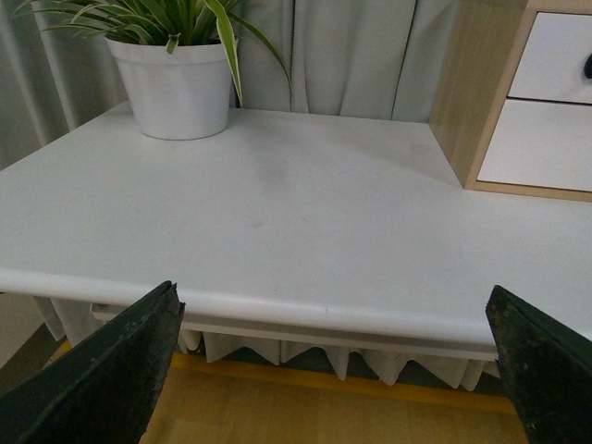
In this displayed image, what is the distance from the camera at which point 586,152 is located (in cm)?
42.3

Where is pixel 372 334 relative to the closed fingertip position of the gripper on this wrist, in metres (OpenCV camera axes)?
(0.053, 0.071, 0.205)

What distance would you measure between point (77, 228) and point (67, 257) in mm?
49

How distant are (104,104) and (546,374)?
0.790 metres

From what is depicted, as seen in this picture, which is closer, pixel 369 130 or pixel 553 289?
pixel 553 289

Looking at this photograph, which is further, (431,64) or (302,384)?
(302,384)

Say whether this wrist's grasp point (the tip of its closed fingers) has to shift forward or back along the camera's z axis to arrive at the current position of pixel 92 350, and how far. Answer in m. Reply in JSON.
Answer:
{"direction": "back", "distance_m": 0.031}

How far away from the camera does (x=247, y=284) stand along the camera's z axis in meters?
0.313

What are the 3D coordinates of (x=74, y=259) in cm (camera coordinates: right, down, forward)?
(-19.8, 2.9, 32.9)

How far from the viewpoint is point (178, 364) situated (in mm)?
1054

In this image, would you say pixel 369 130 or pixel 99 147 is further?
pixel 369 130

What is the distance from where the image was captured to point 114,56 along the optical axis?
48.9 cm

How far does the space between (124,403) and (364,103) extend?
2.185 ft

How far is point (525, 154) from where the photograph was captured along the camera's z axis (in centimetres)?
43.3

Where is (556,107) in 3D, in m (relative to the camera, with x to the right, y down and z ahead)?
(0.284, -0.130, 0.398)

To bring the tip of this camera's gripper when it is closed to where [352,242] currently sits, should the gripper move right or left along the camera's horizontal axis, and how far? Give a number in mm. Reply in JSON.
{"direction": "right", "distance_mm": 47}

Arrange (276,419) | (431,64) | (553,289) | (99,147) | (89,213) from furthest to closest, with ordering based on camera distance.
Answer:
(276,419) → (431,64) → (99,147) → (89,213) → (553,289)

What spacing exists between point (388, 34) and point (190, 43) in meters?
0.312

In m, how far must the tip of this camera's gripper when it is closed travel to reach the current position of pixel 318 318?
0.201

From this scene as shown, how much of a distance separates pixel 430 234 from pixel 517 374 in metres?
0.320

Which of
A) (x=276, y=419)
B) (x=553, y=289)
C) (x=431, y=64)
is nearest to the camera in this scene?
(x=553, y=289)

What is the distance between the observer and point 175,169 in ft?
1.596

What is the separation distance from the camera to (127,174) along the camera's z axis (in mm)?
469

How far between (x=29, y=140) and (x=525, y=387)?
0.847 meters

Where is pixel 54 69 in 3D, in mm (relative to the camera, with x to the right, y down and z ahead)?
(-389, -254, 589)

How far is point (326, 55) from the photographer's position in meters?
0.624

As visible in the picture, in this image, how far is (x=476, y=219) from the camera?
16.46 inches
